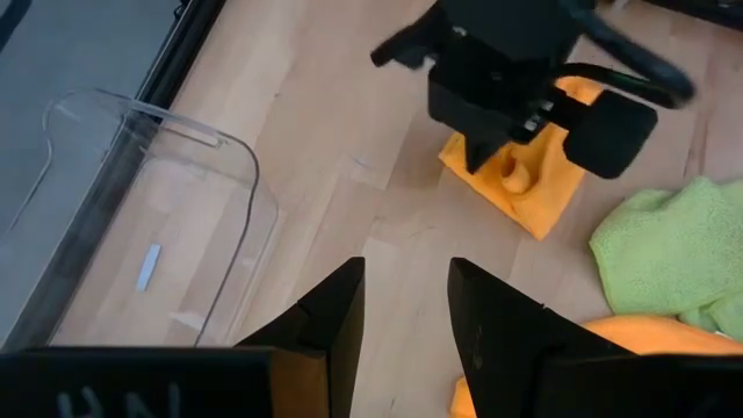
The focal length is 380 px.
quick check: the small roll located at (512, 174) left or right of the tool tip Going by the photo, right.
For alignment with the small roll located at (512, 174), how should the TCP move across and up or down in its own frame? Shift 114 millimeters to the right and 29 millimeters down.
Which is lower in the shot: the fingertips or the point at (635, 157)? In the shot, the fingertips appear lower than the point at (635, 157).
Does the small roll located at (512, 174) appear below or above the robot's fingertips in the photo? The small roll located at (512, 174) appears above the robot's fingertips in the photo.
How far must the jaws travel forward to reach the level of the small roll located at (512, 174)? About 237 millimeters, forward only.
